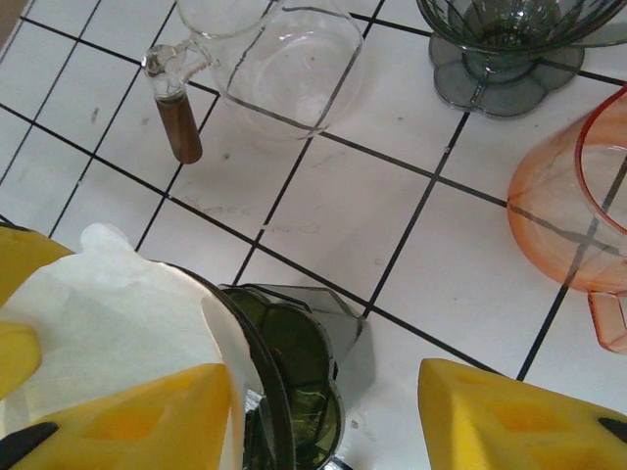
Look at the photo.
**Question:** Would you need to add to the filter located at 108,313's x-coordinate to reach the centre's x?
**Answer:** Yes.

**Question:** Is it true that the filter located at 108,313 is anywhere but the left half of the image?
**Answer:** No.

**Question:** For 'the gripper does not have the brown handle located at 179,129 on its ___ side' to be accurate in the camera view, which word goes in the blank, right or left?
**Answer:** Right.

**Question:** Which has less clearance from the photo's top edge, the filter located at 108,313 or the brown handle located at 179,129?
**Answer:** The brown handle.

**Question:** If something struck the brown handle located at 179,129 on its left as seen in the photo, would the brown handle located at 179,129 move toward the middle or the edge of the frame?
**Answer:** The middle.

